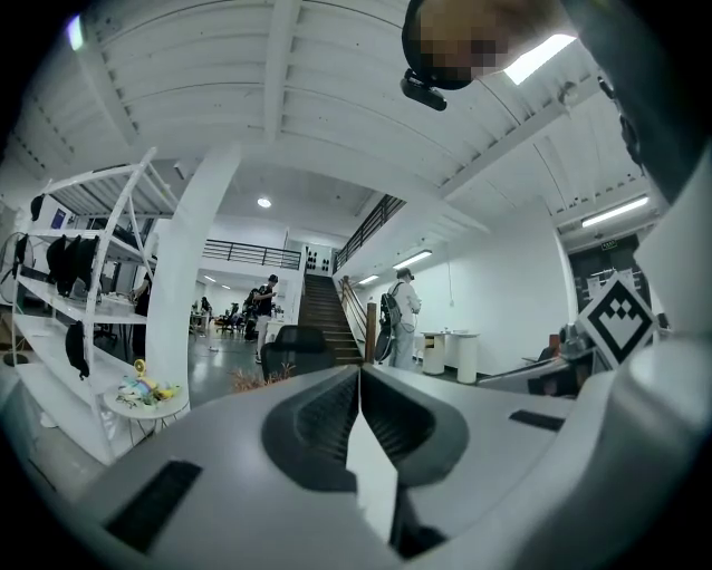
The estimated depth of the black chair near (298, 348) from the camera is 1.0m.
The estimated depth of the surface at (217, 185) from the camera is 1.0m.
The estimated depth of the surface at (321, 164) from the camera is 1.4m.
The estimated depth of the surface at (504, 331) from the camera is 1.9m.
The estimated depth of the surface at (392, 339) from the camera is 2.0m.
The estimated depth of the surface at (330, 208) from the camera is 6.1m.
